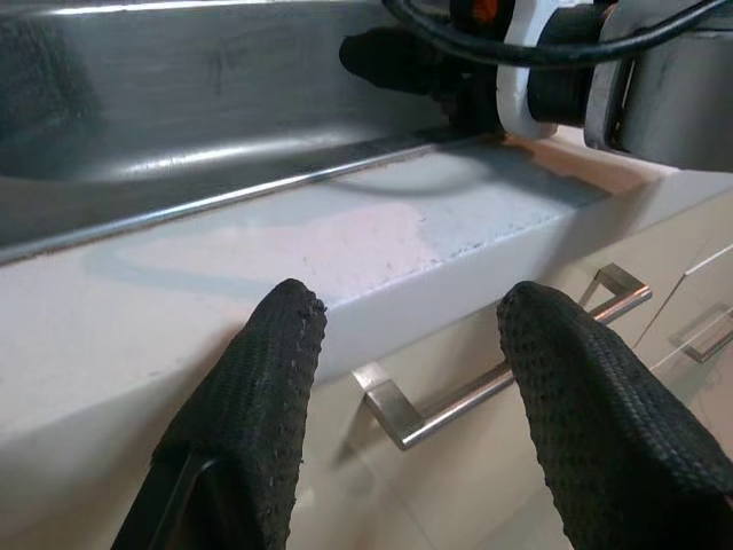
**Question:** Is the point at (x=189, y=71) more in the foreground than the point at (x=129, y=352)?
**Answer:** Nope

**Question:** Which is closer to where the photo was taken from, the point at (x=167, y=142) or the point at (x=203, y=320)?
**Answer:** point at (x=203, y=320)

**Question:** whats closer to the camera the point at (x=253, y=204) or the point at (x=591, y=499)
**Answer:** point at (x=591, y=499)

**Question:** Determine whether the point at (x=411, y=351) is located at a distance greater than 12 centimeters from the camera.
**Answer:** Yep

